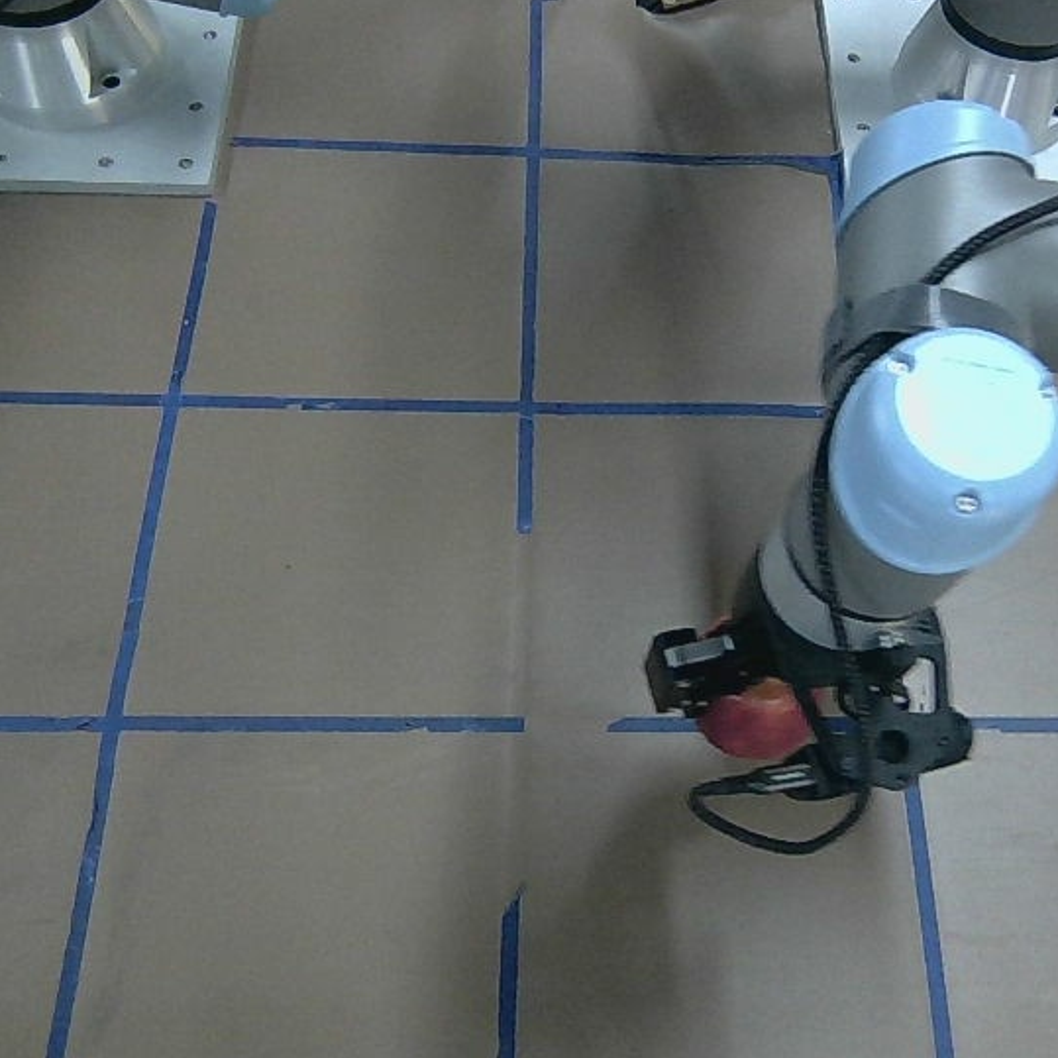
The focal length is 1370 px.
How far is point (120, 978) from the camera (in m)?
0.769
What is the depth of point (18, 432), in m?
0.941
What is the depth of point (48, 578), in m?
0.889
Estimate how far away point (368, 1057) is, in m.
0.748
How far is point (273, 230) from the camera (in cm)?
104.1
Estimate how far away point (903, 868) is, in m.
0.822
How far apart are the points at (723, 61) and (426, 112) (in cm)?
25.2
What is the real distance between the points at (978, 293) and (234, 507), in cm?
58.0
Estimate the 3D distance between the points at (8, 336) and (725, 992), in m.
0.674
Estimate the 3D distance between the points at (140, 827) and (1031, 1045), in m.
0.531
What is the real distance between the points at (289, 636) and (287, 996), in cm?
22.0
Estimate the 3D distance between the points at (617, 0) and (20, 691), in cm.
74.1
